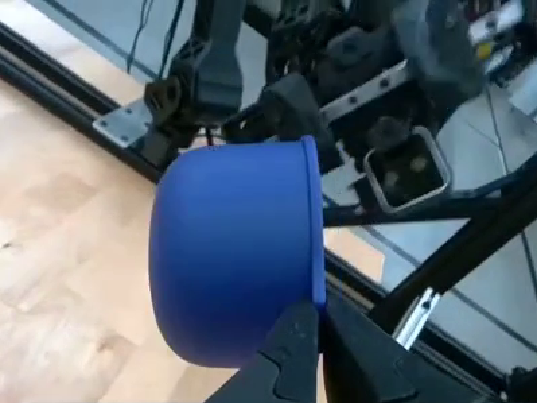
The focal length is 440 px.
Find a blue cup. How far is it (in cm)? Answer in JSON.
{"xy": [237, 250], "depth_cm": 11.0}
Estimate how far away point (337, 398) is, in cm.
8.5
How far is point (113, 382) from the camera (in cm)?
36.7
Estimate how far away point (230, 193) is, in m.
0.11
